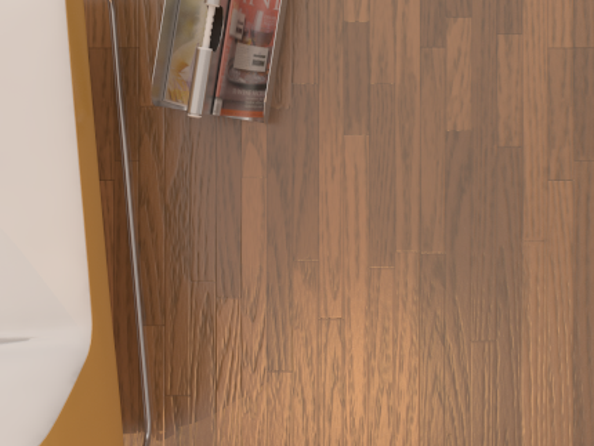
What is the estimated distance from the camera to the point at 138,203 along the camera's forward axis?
218 cm

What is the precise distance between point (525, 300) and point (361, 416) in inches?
13.8

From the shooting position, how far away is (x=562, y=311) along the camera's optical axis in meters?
2.11

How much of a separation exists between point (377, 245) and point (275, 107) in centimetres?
30

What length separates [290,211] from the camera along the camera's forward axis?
215cm

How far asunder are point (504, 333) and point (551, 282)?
0.40 ft

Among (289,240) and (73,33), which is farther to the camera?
(289,240)

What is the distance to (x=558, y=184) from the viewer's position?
2.09 metres

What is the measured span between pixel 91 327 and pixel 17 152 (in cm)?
28

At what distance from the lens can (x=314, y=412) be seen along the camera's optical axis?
2.17m

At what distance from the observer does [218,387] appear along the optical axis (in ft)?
7.17

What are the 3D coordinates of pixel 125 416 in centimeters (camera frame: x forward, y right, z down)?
(221, -29, 33)

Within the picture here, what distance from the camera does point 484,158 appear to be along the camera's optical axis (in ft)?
6.91

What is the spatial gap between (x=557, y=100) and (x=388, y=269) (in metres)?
0.42

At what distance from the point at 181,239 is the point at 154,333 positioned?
17 centimetres

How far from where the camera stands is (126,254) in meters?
2.19

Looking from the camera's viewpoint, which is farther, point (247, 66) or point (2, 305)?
point (247, 66)

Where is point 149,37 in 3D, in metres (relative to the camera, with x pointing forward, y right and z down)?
(2.16, -0.25, -0.32)

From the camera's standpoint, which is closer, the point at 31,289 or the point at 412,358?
the point at 31,289

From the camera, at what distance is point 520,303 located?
212 centimetres

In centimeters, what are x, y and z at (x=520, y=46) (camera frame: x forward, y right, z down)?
(209, 39, -31)
